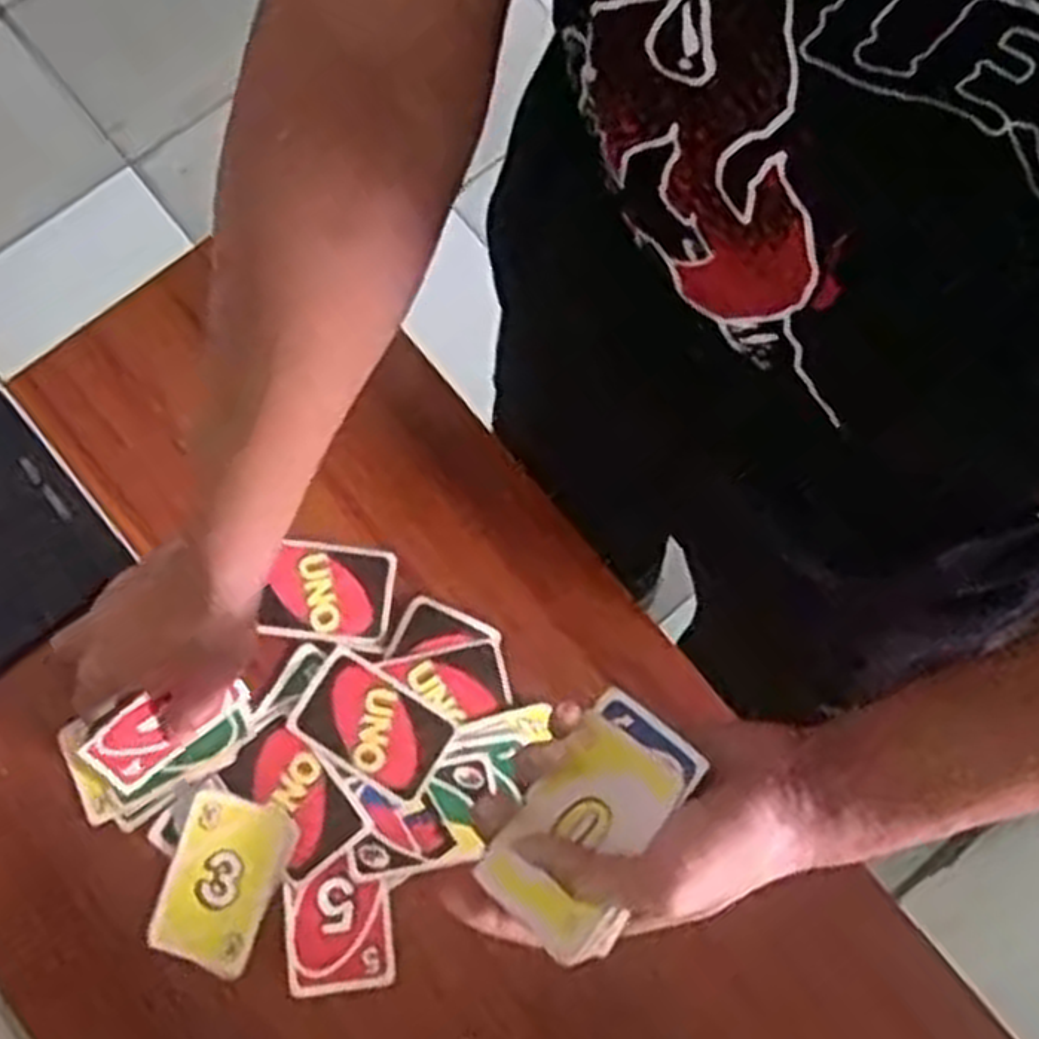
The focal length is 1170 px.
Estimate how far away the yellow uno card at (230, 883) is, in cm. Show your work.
Opposite edges: (250, 801), (194, 964)
True span ≈ 9.3 cm
Span in the image = √((250 − 194)² + (964 − 801)²) = 172 px
Distance from the camera = focal length × true span ÷ span in the image = 1170 × 9.3 ÷ 172 = 63.3 cm
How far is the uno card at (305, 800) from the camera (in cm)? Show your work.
Opposite edges: (248, 740), (332, 857)
True span ≈ 8.0 cm
Span in the image = √((332 − 248)² + (857 − 740)²) = 144 px
Distance from the camera = focal length × true span ÷ span in the image = 1170 × 8.0 ÷ 144 = 65.0 cm
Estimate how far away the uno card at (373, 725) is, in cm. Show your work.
Opposite edges: (310, 688), (433, 769)
True span ≈ 8.3 cm
Span in the image = √((433 − 310)² + (769 − 688)²) = 147 px
Distance from the camera = focal length × true span ÷ span in the image = 1170 × 8.3 ÷ 147 = 66.1 cm
